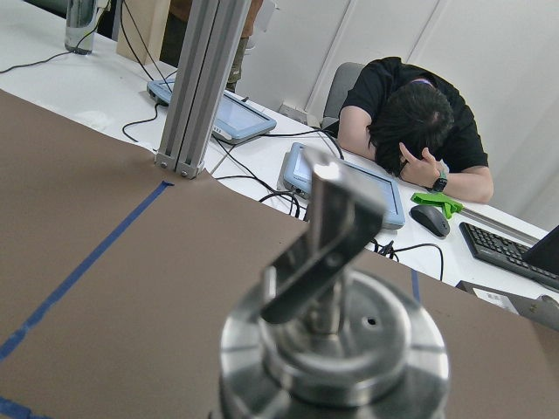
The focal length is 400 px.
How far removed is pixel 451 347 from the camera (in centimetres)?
52.4

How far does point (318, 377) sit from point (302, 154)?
2.750 ft

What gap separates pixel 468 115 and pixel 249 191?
86.3 cm

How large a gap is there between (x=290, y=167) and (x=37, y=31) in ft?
2.68

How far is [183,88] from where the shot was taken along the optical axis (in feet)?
1.76

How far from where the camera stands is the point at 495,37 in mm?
2124

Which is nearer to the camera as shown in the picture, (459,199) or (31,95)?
(31,95)

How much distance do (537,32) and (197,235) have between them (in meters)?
2.32

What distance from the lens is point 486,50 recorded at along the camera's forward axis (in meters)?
2.16

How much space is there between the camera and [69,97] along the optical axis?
2.912 ft

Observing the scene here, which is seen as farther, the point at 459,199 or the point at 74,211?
the point at 459,199

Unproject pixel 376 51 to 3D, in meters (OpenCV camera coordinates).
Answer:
(0.531, -0.876, 2.250)

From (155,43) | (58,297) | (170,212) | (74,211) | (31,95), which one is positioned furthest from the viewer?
(155,43)

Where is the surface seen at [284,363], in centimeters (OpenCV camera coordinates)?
(0.2, 6.3, 16.3)

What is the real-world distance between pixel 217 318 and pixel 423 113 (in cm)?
92.1

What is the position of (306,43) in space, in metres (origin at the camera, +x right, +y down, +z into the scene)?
(0.144, -0.931, 2.278)

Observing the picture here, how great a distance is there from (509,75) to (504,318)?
2.03 meters

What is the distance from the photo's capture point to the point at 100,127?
0.83 metres

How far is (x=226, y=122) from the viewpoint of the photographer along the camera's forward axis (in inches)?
39.44

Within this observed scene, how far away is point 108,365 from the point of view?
347mm

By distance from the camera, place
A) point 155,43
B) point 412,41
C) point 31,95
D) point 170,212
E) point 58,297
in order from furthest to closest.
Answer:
point 412,41 > point 155,43 > point 31,95 > point 170,212 > point 58,297

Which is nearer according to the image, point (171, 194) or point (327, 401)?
point (327, 401)

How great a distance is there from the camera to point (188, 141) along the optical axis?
57.4 cm
